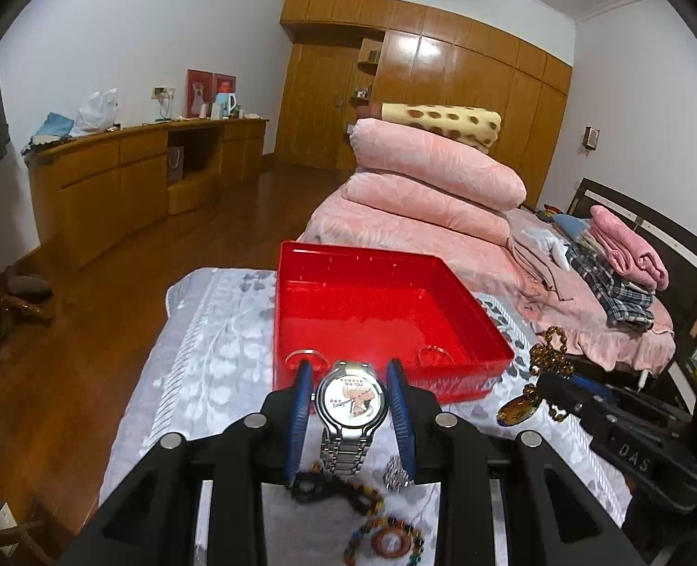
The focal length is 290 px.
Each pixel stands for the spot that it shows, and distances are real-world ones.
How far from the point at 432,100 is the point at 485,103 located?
2.037 feet

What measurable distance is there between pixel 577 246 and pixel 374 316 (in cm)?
129.6

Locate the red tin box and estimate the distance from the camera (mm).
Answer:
(378,320), 389 mm

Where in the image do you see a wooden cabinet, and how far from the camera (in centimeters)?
(131,180), 111.8 centimeters

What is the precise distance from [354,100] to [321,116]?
48.9 cm

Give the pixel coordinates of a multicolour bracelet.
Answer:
(385, 544)

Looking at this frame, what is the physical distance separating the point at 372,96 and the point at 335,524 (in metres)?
3.452

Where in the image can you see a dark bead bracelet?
(336,488)

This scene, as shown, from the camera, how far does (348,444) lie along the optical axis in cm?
9.8

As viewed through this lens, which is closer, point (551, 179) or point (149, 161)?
point (149, 161)

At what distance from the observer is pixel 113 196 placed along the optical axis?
40.60 inches

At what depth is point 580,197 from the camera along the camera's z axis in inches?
77.63

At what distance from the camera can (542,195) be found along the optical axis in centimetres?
280.6

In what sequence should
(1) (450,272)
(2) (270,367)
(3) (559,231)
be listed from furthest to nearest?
1. (3) (559,231)
2. (1) (450,272)
3. (2) (270,367)

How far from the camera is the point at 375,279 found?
44.5 centimetres

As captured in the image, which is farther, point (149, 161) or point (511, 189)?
point (149, 161)

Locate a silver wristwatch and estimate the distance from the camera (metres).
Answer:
(350, 402), 0.101 metres

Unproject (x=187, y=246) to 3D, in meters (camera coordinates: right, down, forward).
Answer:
(-0.867, -0.203, 1.363)

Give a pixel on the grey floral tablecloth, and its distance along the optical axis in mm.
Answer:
(210,348), 281 mm

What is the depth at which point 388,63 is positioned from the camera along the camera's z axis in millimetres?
2490

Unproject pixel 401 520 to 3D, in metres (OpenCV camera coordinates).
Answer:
(0.041, 0.184, 0.164)

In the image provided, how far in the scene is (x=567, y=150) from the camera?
7.458ft

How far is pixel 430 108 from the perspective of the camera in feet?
2.801
